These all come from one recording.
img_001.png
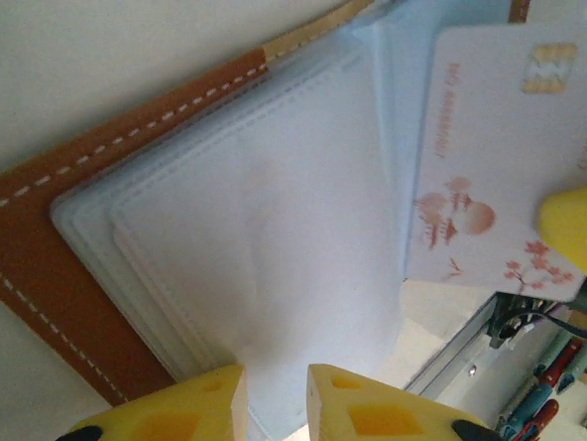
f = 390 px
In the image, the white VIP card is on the right.
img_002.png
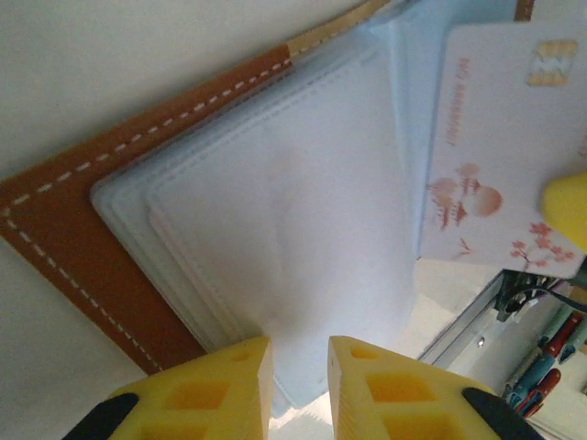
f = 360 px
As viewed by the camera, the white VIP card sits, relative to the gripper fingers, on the right.
